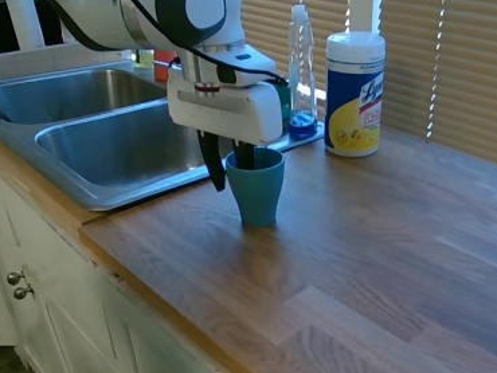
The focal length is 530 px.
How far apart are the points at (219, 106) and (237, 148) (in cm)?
6.0
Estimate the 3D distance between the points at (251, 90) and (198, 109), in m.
0.12
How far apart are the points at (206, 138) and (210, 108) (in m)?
0.06
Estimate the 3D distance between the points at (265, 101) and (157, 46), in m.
0.14
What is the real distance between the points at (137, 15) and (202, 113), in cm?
19.3
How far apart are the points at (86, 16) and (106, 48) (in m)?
0.05
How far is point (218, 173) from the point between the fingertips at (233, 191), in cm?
3.5
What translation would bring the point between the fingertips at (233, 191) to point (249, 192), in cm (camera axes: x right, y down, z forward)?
2.7, 0.4, -2.4
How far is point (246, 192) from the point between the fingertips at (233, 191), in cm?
3.7
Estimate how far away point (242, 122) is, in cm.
69.2
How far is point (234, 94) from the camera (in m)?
0.67
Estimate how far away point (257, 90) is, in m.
0.66
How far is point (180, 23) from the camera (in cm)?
56.2
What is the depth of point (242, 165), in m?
0.74
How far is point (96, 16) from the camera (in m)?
0.58
